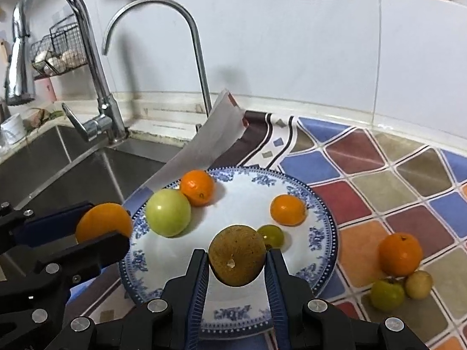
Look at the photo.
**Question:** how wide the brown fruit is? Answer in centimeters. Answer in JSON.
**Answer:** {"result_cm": 2.6}

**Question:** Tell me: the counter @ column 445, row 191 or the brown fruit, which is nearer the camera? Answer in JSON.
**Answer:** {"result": "brown fruit"}

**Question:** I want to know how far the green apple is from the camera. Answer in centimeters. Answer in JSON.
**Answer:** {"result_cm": 25.3}

